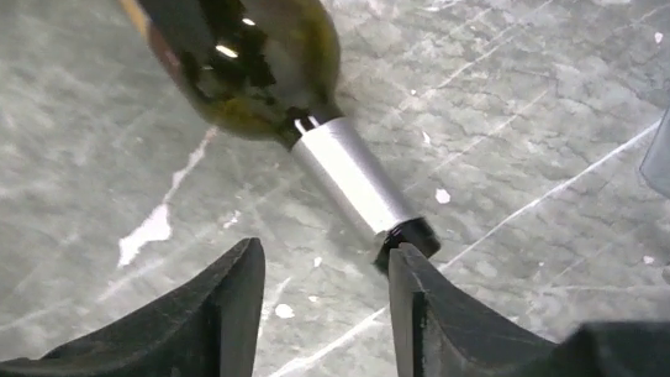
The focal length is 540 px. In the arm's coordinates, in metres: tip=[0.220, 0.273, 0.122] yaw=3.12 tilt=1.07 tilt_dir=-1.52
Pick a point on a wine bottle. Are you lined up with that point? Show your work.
Wine bottle: pixel (227, 14)
Going straight down, the gripper lands at: (367, 270)
Gap right in the picture ≈ -0.044 m
Gap up in the picture ≈ 0.091 m
Picture right, in the arm's axes = (cos(yaw), sin(yaw)) = (cos(3.12), sin(3.12)) = (-1.000, 0.022)
Picture up, in the arm's axes = (-sin(yaw), cos(yaw)) = (-0.022, -1.000)
Move = gap right * picture right + gap up * picture up = -0.044 * (-1.000, 0.022) + 0.091 * (-0.022, -1.000) = (0.042, -0.092) m
Goal = tip + move = (0.220, 0.273) + (0.042, -0.092) = (0.262, 0.181) m
Distance to move = sqrt(0.042^2 + (-0.092)^2) = 0.101 m
Lined up (within 0.02 m)? 0.101 >= 0.02, so no
